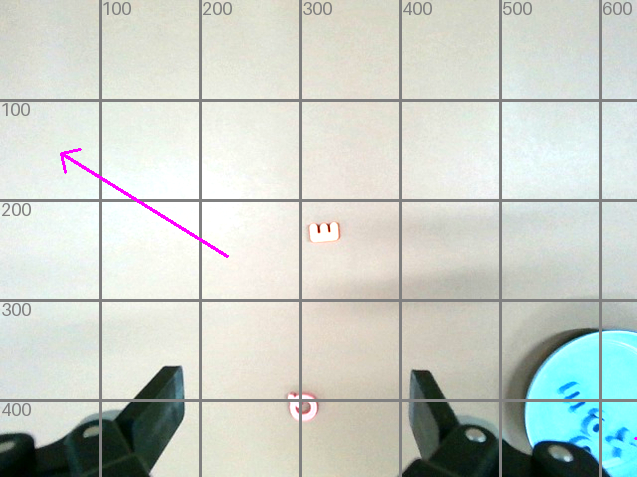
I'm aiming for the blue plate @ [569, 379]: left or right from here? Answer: Easy: right.
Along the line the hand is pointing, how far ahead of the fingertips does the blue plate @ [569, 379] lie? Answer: 28.9 centimetres along the approach axis.
